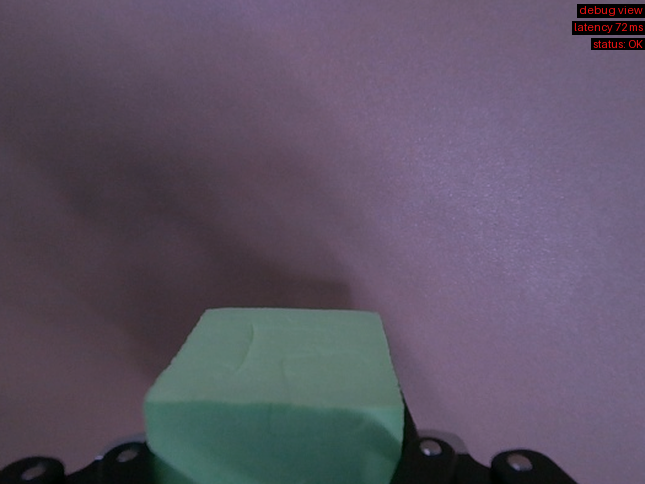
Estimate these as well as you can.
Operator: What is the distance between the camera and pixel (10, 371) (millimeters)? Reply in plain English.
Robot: About 209mm.
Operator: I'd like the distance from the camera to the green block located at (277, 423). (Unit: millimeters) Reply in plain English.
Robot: 105mm, roughly.
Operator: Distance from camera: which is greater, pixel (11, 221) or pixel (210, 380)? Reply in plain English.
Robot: Looks like pixel (11, 221).
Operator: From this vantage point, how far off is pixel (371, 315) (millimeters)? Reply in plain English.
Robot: I'd say 160mm.
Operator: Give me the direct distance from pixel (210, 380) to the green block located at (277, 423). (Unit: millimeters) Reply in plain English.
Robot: Straight line: 19mm.
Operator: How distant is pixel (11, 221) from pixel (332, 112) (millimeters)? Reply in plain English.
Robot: About 141mm apart.
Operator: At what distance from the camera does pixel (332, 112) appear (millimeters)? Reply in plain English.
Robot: Its depth is about 183mm.
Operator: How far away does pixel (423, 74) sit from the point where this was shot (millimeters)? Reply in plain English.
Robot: The depth is 179mm.
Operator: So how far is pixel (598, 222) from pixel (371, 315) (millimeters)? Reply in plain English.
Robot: It's about 101mm.
